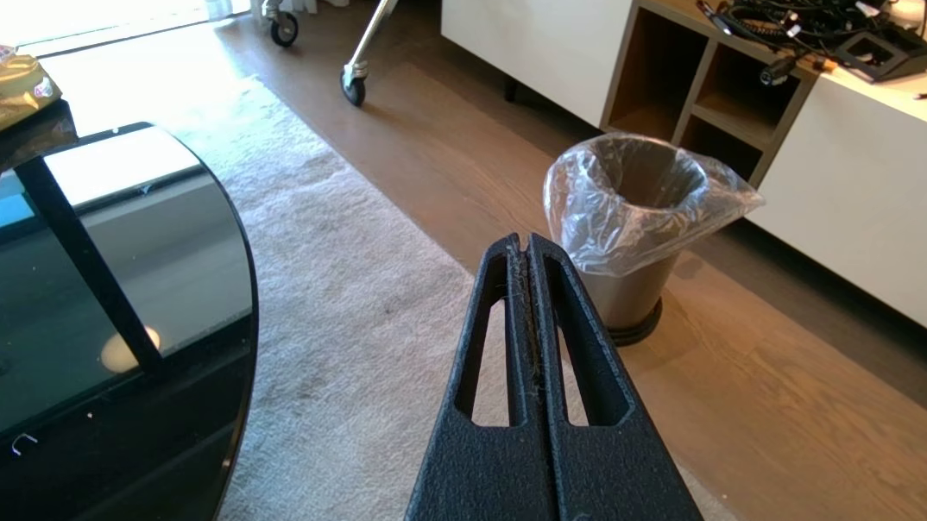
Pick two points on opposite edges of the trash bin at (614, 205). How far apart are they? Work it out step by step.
True size ≈ 23.6 cm
Edges: (559, 157), (676, 258)
Size in the image = √((676 − 559)² + (258 − 157)²) = 155 px
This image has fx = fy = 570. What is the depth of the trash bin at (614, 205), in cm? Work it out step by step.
Depth = focal length × true size / size in the image = 570 × 23.6 / 155 = 86.8 cm
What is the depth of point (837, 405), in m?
0.97
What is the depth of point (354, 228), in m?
1.18
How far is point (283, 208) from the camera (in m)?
1.20
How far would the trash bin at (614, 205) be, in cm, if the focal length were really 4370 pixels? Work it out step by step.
Depth = focal length × true size / size in the image = 4370 × 23.6 / 155 = 665.4 cm
